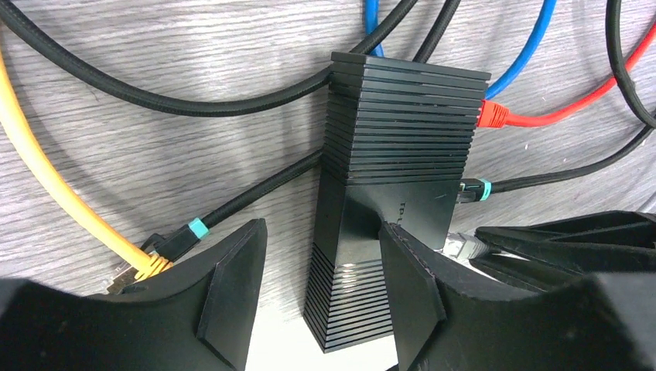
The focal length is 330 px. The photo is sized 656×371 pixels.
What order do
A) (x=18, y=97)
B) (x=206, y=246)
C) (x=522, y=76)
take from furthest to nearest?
(x=522, y=76)
(x=206, y=246)
(x=18, y=97)

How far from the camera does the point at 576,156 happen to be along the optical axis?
25.7 centimetres

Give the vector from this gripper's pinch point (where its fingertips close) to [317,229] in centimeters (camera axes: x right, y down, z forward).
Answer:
(-0.2, 0.3, 1.3)

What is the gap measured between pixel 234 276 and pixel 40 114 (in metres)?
0.091

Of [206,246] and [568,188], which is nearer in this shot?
[206,246]

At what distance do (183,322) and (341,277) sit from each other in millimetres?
92

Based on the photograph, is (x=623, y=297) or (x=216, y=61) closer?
(x=623, y=297)

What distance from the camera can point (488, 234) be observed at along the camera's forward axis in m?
0.194

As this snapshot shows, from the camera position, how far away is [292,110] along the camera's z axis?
0.153 meters

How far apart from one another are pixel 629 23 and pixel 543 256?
0.676 ft

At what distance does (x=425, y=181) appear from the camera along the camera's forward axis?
5.92 inches

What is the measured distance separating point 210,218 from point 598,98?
277 mm

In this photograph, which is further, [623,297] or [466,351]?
[466,351]

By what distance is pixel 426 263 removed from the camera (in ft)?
0.304

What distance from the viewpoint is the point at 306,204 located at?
0.555 ft

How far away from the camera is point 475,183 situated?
186 millimetres

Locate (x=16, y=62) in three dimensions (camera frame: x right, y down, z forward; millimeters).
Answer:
(-103, -41, 110)

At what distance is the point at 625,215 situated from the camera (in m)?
0.176

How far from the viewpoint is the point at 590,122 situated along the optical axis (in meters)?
0.254

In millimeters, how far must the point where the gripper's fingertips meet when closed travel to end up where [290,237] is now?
27

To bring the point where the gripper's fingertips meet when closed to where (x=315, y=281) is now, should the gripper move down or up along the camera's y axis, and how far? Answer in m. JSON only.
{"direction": "down", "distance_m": 0.029}

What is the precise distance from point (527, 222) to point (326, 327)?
0.185 m

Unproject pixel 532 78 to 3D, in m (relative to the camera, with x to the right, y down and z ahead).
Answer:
(0.132, -0.070, 0.214)

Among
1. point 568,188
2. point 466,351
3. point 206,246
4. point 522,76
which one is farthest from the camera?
point 568,188

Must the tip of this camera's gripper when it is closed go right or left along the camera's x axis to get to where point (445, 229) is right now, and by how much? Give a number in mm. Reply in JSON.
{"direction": "right", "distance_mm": 61}

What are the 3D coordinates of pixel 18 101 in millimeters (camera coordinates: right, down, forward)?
(-105, -29, 112)

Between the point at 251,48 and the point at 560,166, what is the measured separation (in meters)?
0.242
